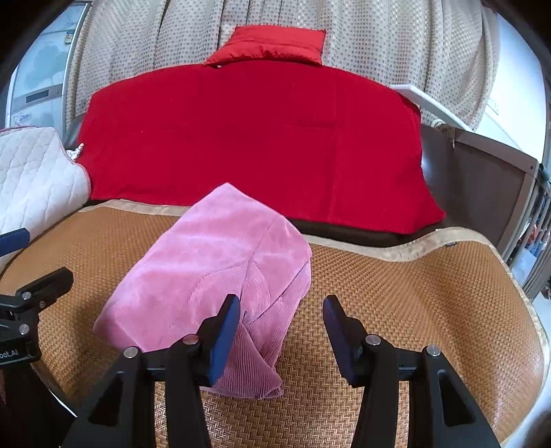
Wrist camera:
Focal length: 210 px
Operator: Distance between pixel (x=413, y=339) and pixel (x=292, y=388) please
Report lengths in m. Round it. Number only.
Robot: 0.20
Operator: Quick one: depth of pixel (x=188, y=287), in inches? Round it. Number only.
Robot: 7
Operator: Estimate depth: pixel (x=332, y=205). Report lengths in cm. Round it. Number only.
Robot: 49
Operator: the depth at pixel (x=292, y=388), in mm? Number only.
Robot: 189
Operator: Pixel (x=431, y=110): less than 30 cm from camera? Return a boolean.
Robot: False
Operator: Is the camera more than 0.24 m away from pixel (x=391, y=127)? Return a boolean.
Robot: True
